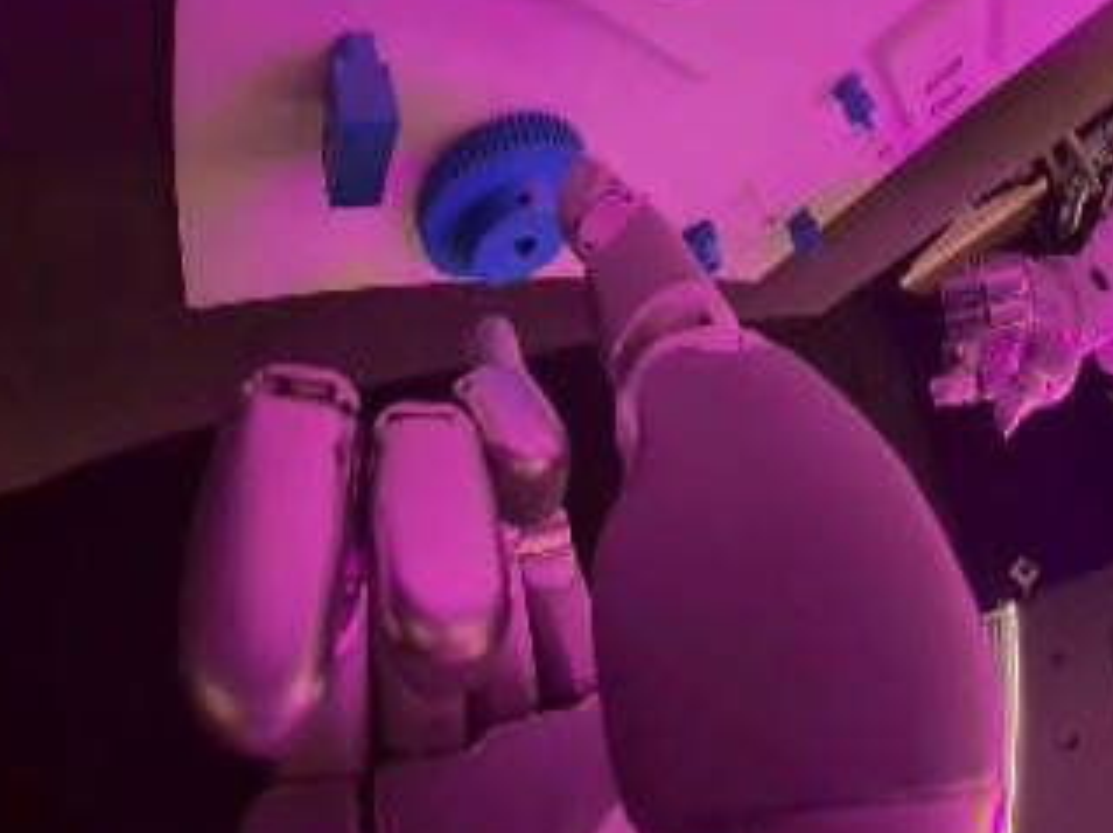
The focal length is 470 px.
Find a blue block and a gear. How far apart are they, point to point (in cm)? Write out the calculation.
Blue block: at (362, 117), depth ≈ 7.3 cm
Gear: at (502, 197), depth ≈ 12.9 cm
Difference in the image plane ≈ 1.6 cm
Depth difference = 12.9 - 7.3 = 5.6 cm
Straight-line distance = sqrt(difference in the image plane^2 + depth difference^2) = sqrt(1.6^2 + 5.6^2) = 5.8 cm
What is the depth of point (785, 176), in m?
0.23
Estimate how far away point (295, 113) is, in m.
0.09
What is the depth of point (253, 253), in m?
0.11
